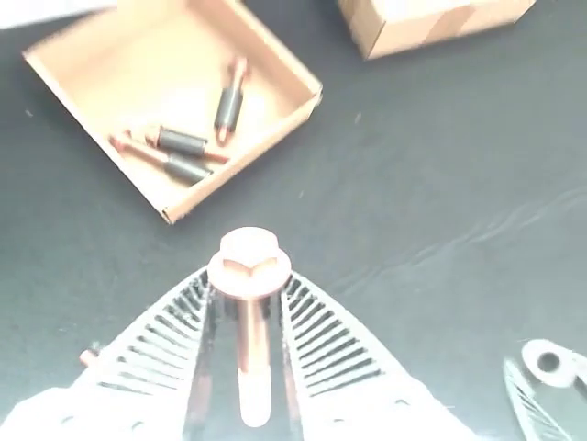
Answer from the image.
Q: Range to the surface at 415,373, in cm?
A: 31.4 cm
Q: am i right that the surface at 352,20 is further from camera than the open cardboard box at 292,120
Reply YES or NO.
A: YES
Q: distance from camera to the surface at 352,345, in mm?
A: 92 mm
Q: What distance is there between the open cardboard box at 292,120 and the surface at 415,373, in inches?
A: 8.4 in
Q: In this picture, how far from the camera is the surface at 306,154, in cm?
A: 34.4 cm
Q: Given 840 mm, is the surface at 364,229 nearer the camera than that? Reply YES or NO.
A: YES
